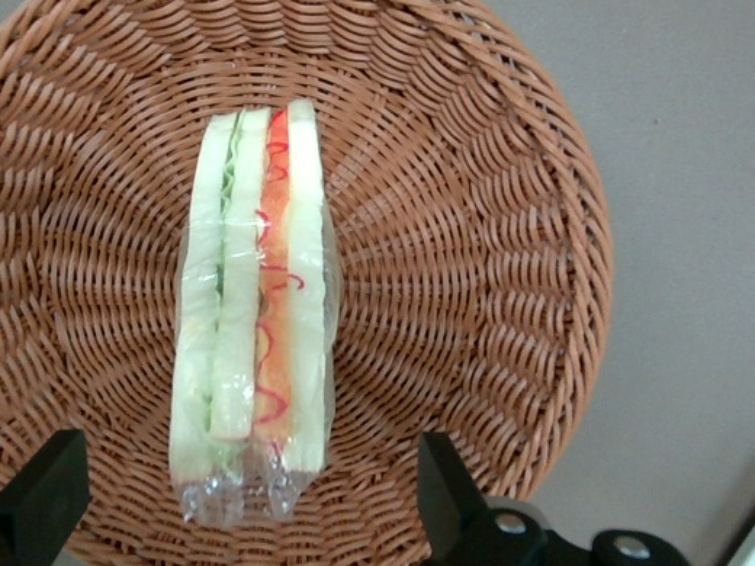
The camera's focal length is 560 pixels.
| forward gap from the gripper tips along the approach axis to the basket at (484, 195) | 10.6 cm |
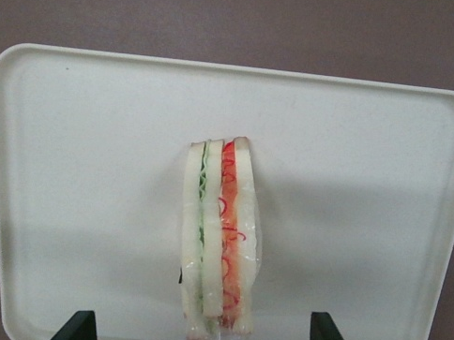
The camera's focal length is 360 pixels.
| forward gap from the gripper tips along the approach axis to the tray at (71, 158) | 14.7 cm |
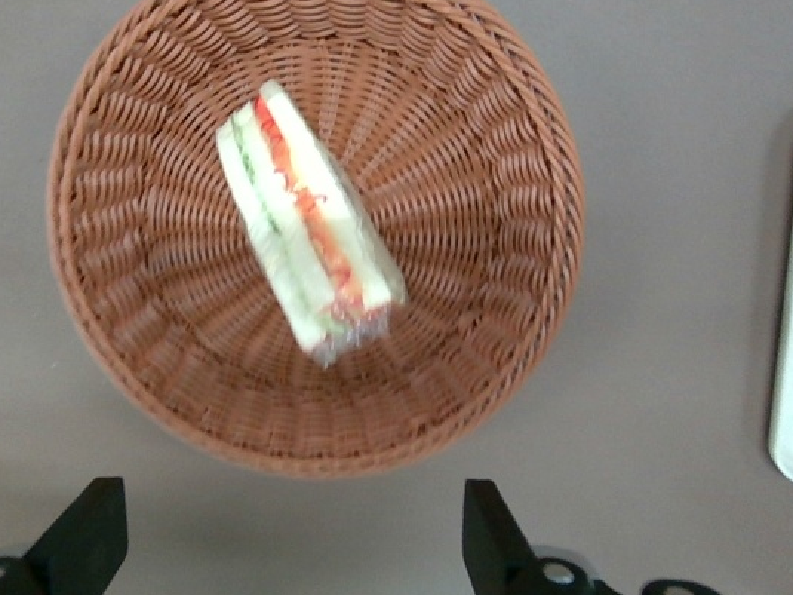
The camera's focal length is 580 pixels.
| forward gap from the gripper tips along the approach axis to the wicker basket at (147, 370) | 18.7 cm |
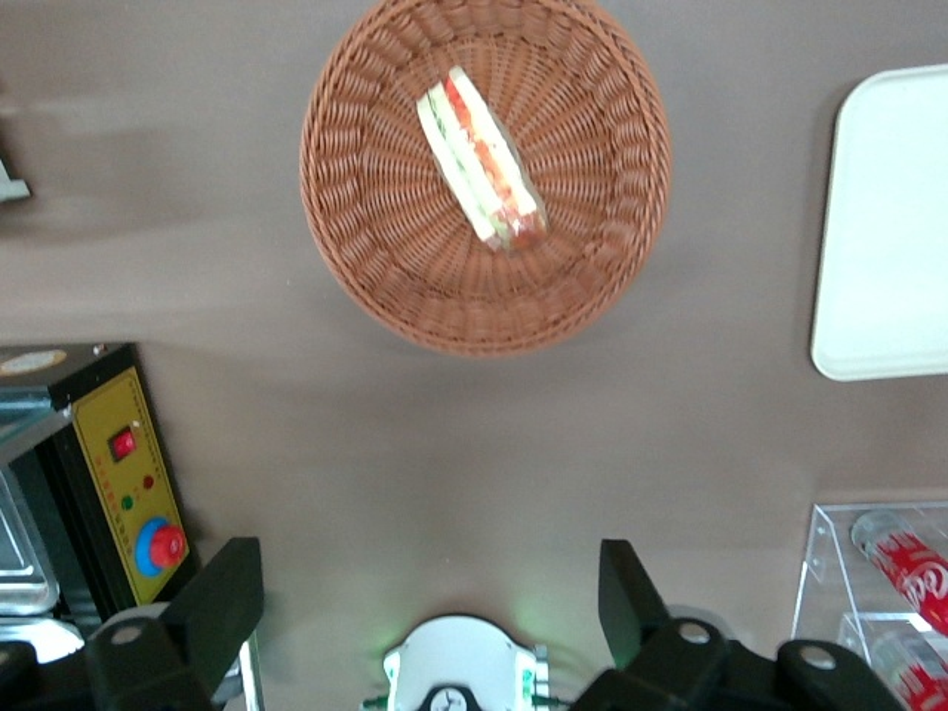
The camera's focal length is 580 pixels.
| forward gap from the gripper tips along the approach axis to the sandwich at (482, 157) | 27.1 cm |
